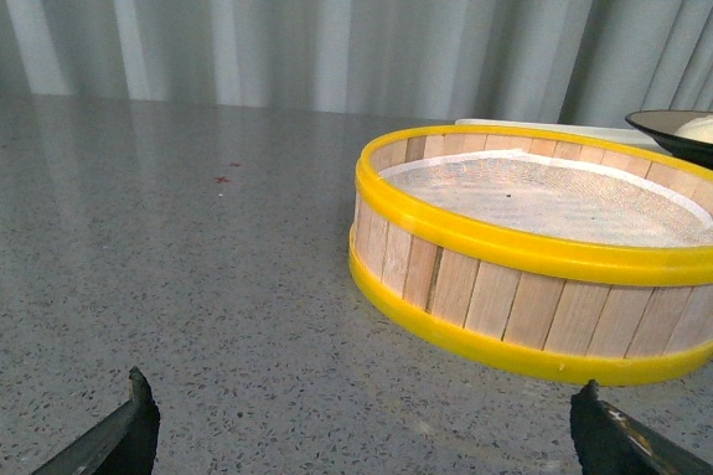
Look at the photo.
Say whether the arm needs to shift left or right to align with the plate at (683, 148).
right
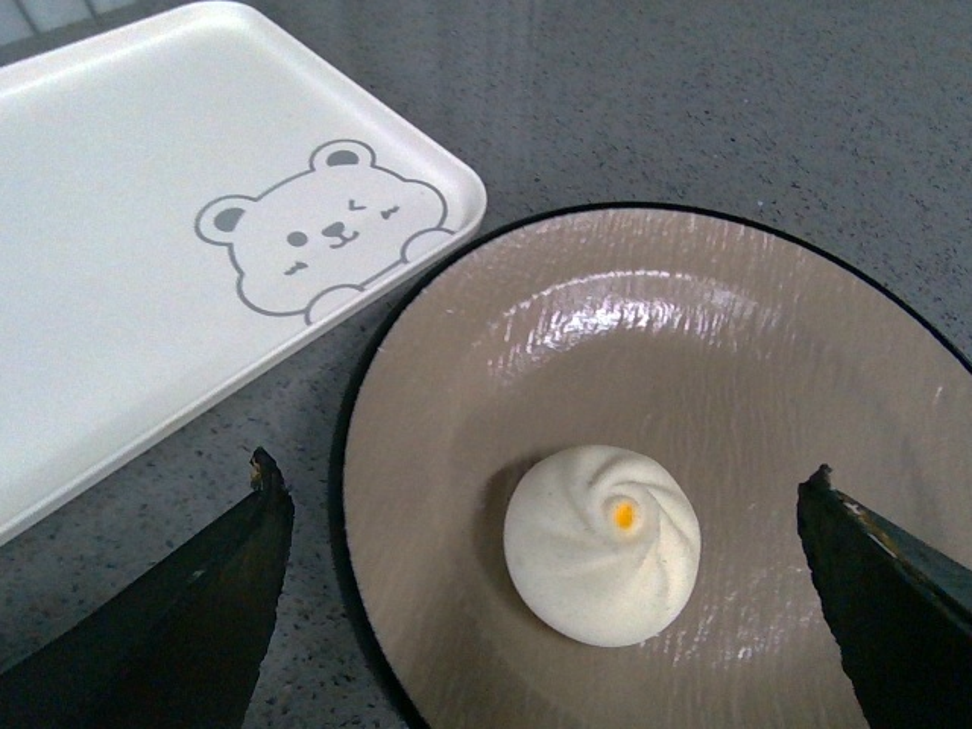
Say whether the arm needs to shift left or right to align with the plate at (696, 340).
right
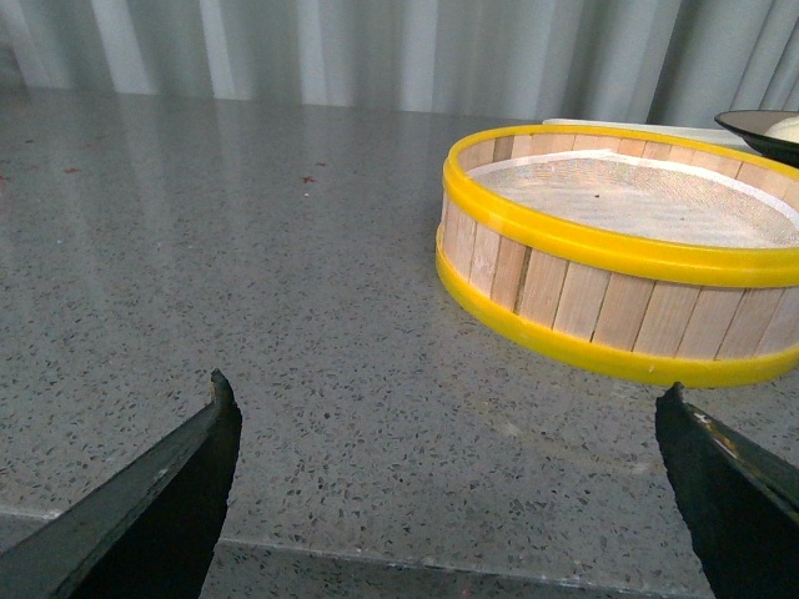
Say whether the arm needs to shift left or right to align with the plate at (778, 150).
right
